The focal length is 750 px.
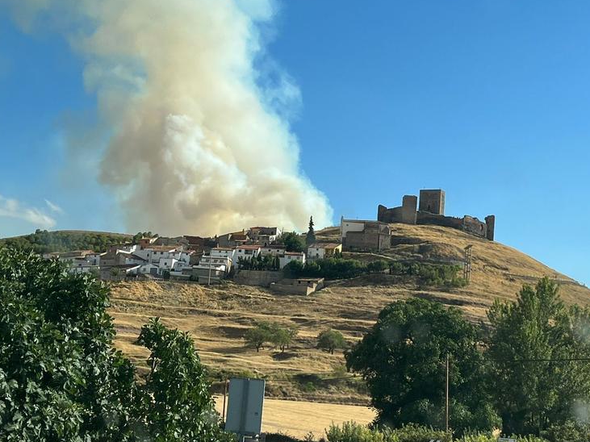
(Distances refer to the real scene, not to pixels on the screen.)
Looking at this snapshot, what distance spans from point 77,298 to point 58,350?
6.64 feet

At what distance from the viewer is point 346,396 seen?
78499 millimetres

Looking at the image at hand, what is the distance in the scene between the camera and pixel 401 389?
4600 cm

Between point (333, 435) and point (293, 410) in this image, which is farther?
point (293, 410)

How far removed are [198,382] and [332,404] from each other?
202ft

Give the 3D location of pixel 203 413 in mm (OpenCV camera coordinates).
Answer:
(-1756, 3752, 15025)

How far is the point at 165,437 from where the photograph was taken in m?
14.1

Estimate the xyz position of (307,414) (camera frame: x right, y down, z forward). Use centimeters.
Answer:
(104, 1563, 6131)

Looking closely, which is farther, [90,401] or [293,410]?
[293,410]

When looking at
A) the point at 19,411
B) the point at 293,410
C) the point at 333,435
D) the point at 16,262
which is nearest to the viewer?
the point at 19,411

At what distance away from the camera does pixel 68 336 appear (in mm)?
14107

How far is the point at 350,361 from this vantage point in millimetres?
48865

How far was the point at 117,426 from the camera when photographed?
1409 cm

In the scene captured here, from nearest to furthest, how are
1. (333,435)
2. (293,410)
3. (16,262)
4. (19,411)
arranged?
(19,411) < (16,262) < (333,435) < (293,410)

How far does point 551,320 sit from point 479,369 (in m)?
14.6

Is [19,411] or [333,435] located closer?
[19,411]

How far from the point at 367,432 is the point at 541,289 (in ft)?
59.2

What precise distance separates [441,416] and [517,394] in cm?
548

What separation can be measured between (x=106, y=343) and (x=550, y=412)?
121 feet

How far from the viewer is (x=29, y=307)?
13.8 m

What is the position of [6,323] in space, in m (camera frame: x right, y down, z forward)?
(-4.71, 1.67, 12.89)

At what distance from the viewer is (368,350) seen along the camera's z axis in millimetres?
47932

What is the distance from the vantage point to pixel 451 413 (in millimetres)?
43005
